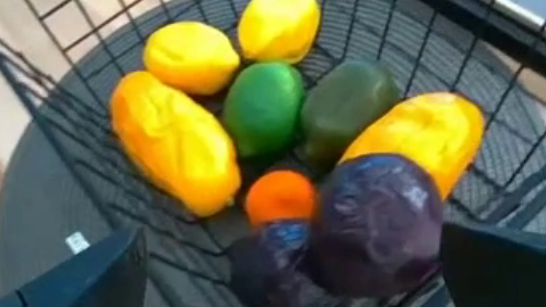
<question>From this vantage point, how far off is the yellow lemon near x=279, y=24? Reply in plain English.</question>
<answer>I'd say 0.352 m.</answer>
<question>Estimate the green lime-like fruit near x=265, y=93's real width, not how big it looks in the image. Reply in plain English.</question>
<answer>Approximately 0.047 m.</answer>
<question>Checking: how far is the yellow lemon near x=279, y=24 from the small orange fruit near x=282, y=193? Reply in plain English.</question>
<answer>0.122 m</answer>
